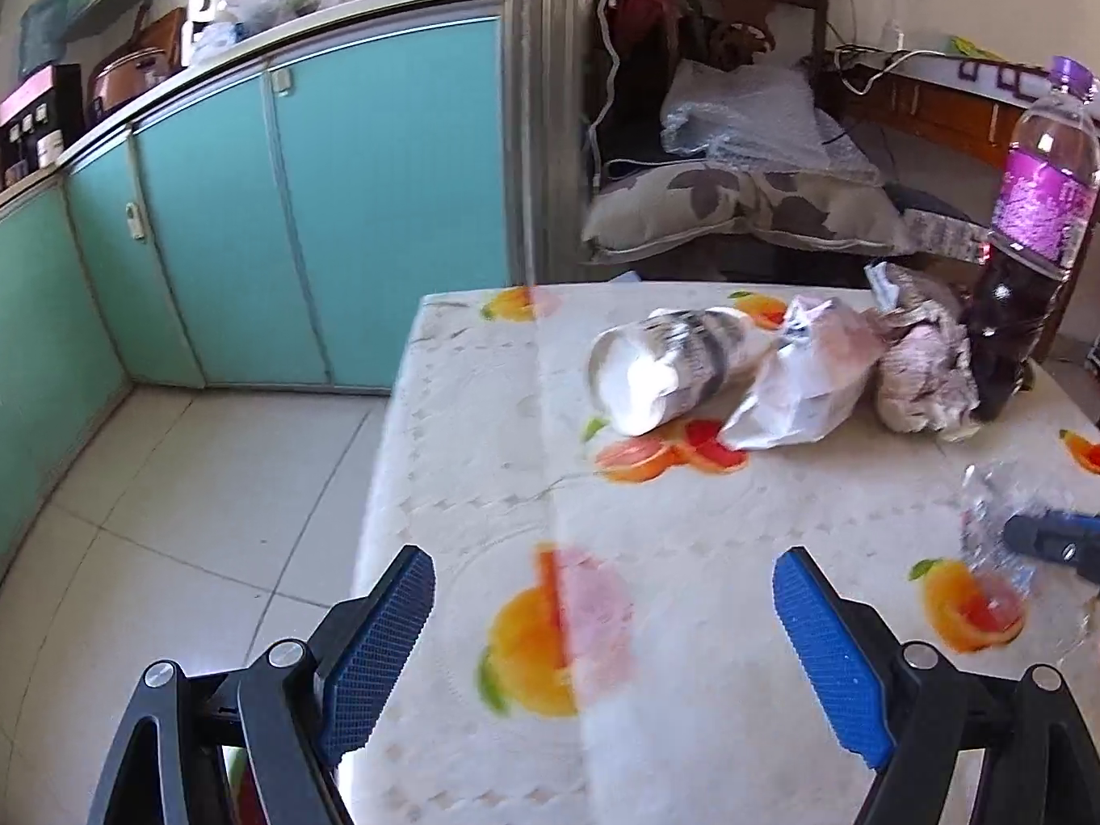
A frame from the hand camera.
**Please work out how wide the crushed paper coffee cup at (x=651, y=370) is. Give it in cm. Digits only.**
5.0

**The crushed paper coffee cup at (x=651, y=370) — depth in cm? Digits only.**
22.6

**how long is the crushed paper coffee cup at (x=651, y=370) actually, not in the image
Give it in cm. Digits only.**
9.7

